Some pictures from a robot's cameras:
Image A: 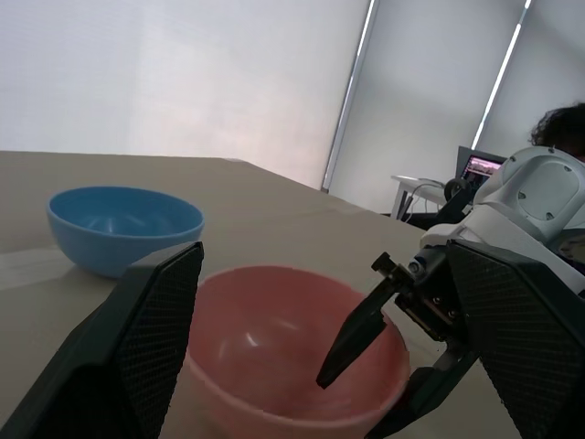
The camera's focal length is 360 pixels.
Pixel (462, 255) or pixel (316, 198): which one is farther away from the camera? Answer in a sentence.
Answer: As for pixel (462, 255) and pixel (316, 198), the farther away is pixel (316, 198).
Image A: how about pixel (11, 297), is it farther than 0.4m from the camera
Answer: no
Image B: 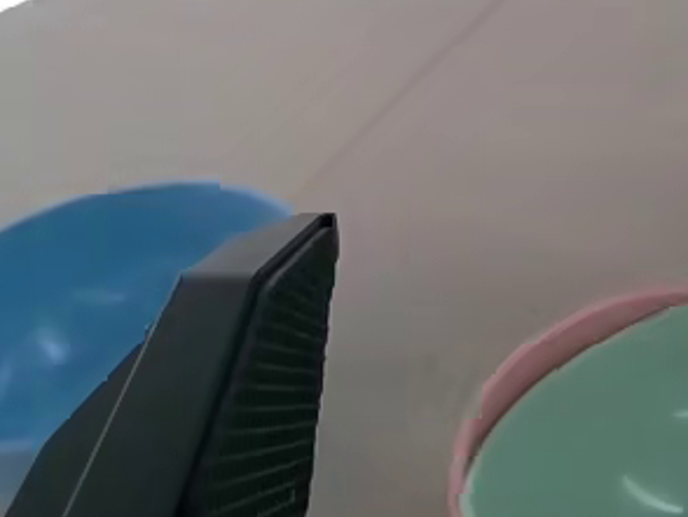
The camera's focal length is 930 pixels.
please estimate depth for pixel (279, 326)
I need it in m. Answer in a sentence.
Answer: The z-distance from the camera to pixel (279, 326) is 0.080m.
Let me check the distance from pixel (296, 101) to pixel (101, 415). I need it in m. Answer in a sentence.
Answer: The real-world distance between pixel (296, 101) and pixel (101, 415) is approximately 0.463m.
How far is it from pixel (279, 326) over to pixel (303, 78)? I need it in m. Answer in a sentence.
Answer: A string stretched from pixel (279, 326) to pixel (303, 78) would measure 0.482m.
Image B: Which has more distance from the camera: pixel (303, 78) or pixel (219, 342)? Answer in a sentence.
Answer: Between pixel (303, 78) and pixel (219, 342), the one that lies farther from the camera is pixel (303, 78).
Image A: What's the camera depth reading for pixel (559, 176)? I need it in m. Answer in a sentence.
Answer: Relative to the camera, pixel (559, 176) sits at a depth of 0.189m.
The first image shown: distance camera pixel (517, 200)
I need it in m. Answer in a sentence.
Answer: The camera is separated from pixel (517, 200) by 0.195m.
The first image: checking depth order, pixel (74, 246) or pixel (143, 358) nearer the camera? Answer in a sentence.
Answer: Of the two, pixel (74, 246) and pixel (143, 358), the one nearest the camera is pixel (143, 358).
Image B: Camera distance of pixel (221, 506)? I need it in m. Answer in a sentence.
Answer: Pixel (221, 506) sits 0.067m from the camera.
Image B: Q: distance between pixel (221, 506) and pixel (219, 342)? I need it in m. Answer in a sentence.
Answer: The straight-line distance between pixel (221, 506) and pixel (219, 342) is 0.012m.
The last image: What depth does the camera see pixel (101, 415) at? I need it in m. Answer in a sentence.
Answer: Judging by eye, pixel (101, 415) is 0.070m from the camera.
